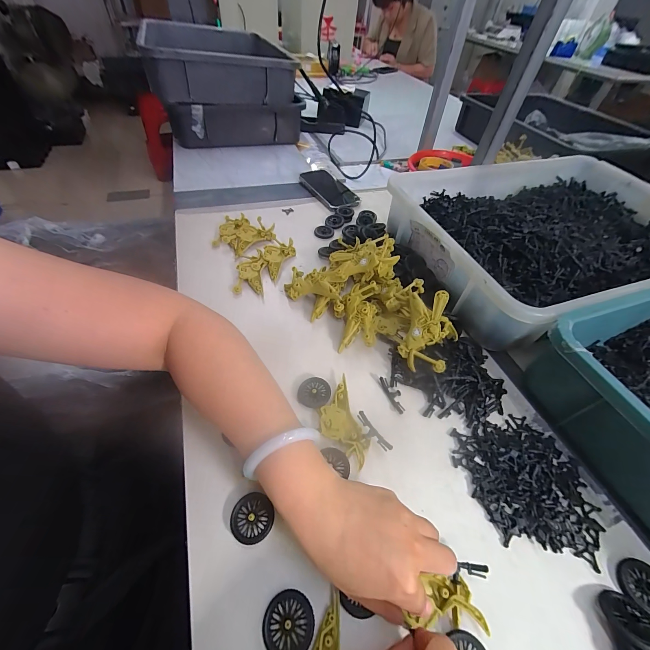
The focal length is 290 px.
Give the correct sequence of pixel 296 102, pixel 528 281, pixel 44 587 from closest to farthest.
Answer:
pixel 44 587, pixel 528 281, pixel 296 102

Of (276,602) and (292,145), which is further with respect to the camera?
(292,145)

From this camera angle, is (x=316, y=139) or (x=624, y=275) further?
(x=316, y=139)

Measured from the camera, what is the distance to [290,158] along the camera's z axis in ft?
2.515

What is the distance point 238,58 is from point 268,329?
0.668 m

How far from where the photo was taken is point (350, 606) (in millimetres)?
225

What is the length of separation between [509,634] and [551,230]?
0.520m

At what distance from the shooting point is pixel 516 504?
0.275m

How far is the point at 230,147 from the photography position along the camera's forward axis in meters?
0.771

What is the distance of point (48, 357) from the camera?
0.745ft

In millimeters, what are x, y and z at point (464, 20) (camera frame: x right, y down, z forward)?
(265, -578, 562)

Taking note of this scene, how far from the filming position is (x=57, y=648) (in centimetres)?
24.5

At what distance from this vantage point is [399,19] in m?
1.534

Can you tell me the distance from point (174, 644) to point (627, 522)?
0.464 m

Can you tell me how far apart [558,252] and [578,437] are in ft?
0.905

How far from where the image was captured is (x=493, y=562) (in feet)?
0.839

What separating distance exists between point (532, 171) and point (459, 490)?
2.059 feet

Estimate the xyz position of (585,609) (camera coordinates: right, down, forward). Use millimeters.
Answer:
(214, 234, 238)

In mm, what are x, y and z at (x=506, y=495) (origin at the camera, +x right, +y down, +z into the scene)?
(175, 165, 279)

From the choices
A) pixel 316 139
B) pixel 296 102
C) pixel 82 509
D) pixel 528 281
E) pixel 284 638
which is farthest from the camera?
pixel 316 139

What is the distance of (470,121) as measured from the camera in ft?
3.134

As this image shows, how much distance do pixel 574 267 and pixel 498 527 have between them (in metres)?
0.376

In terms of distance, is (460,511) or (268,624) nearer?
(268,624)
